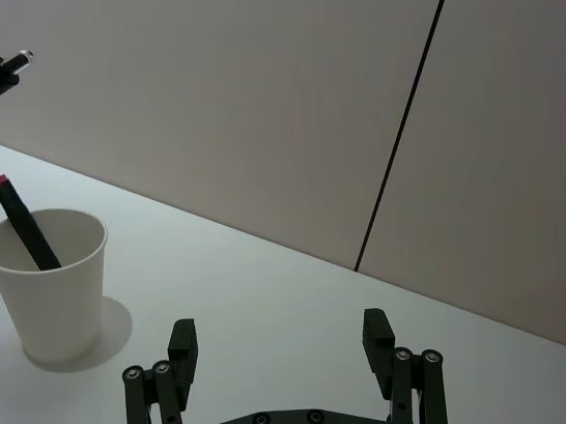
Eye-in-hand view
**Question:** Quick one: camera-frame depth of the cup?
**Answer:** 29.6 cm

